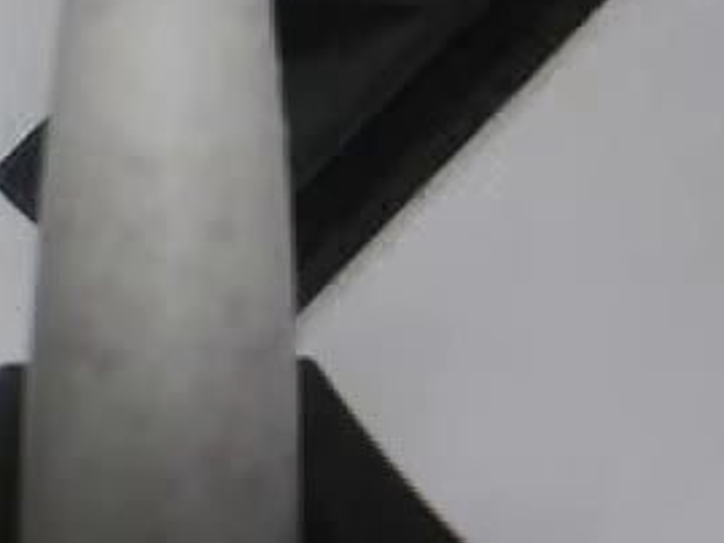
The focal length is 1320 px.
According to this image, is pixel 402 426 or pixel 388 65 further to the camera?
pixel 402 426

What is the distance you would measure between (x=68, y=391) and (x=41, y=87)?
0.239m

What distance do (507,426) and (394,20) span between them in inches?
6.30

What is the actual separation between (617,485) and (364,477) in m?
0.285

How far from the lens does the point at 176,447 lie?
0.090m

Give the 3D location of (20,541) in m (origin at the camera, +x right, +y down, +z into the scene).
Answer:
(-0.023, 0.018, 0.089)

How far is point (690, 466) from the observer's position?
0.376 m

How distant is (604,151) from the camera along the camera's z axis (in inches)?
14.13

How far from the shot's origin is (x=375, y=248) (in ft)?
1.134

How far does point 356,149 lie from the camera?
223 millimetres

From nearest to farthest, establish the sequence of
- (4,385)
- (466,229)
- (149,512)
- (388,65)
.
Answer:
1. (149,512)
2. (4,385)
3. (388,65)
4. (466,229)

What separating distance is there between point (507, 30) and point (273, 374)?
0.134 meters

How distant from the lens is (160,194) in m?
0.093

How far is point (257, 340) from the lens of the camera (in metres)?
0.095

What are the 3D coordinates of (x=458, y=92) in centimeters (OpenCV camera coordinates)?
(1.6, -2.9, 21.9)

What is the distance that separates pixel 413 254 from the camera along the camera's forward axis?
13.72 inches

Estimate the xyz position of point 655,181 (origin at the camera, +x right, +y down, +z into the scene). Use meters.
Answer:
(0.076, -0.024, 0.364)

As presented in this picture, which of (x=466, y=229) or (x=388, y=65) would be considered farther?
(x=466, y=229)

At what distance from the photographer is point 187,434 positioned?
0.295 feet

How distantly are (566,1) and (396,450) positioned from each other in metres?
0.164

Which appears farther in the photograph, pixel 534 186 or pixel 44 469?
pixel 534 186

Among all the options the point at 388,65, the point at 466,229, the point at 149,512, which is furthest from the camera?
the point at 466,229
